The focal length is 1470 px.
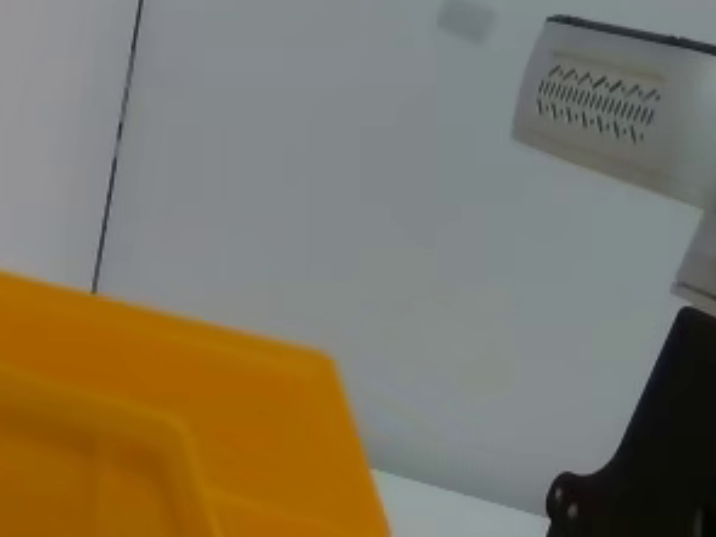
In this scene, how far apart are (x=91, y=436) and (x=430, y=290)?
462 mm

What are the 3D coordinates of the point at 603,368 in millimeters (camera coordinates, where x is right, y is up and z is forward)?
(135, -55, 850)

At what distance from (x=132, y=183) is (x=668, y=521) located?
0.49m

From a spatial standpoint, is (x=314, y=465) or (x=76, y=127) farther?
(x=76, y=127)

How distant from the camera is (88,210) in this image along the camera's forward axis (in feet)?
2.92

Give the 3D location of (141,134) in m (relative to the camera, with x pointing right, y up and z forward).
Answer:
(-0.133, 0.083, 0.903)

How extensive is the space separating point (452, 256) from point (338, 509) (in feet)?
1.12

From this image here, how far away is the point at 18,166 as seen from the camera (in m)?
0.79

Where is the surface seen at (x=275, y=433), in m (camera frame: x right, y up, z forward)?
(-0.030, -0.061, 0.545)

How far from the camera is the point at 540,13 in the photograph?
0.84m

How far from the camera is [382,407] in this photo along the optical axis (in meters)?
0.88

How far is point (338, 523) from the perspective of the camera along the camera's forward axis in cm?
54.0

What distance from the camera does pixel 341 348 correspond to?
0.89 meters

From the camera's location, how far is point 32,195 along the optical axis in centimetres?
81.6

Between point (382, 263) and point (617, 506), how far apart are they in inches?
15.06

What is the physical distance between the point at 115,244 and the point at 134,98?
0.09m

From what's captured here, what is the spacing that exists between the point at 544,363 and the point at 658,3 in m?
0.21

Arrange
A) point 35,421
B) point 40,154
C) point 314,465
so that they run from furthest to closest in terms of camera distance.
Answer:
point 40,154, point 314,465, point 35,421

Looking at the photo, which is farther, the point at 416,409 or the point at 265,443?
the point at 416,409

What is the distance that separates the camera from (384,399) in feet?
2.90

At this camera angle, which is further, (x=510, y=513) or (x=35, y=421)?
(x=510, y=513)

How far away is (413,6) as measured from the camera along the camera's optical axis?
85.5 centimetres

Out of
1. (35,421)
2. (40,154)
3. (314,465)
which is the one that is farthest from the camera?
(40,154)
